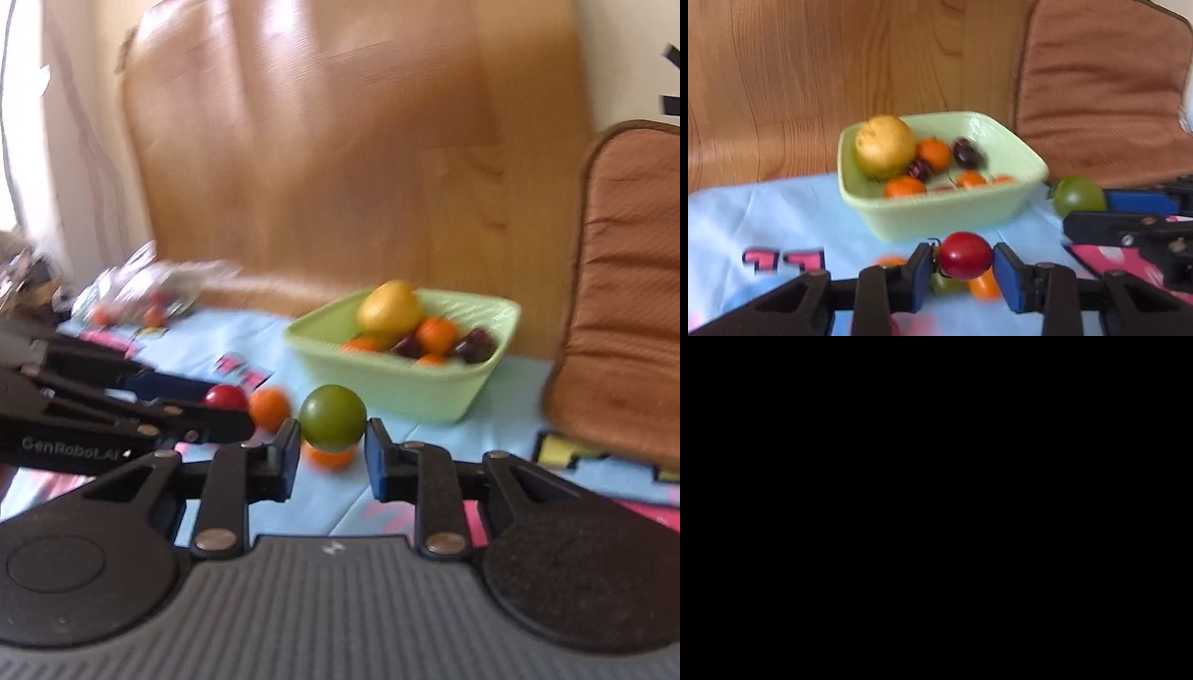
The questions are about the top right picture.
Tell me the width of the red tomato at (965, 255) in the real world.
[A] 0.026 m [B] 0.051 m
A
From where this photo was taken, how far away is the blue cartoon tablecloth at (721, 224)?
[A] 0.247 m [B] 0.130 m [C] 0.469 m [D] 0.069 m
A
Which sits in front relative to the camera, the red tomato at (965, 255) or the yellow fruit at (885, 145)?
[A] the red tomato [B] the yellow fruit
A
